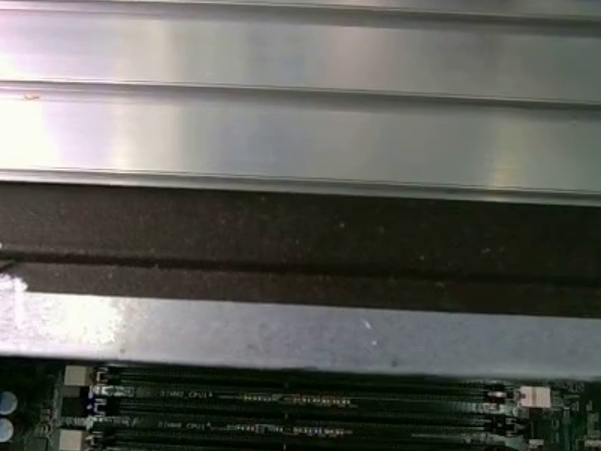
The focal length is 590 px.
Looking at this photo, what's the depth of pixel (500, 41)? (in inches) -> 10.5 inches
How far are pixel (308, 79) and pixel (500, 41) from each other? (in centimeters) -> 8.5 centimeters
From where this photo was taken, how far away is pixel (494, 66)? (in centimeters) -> 26.3 centimeters
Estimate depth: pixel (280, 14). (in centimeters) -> 26.4 centimeters
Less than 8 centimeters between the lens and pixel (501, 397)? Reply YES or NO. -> NO
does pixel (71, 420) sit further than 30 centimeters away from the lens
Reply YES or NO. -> NO
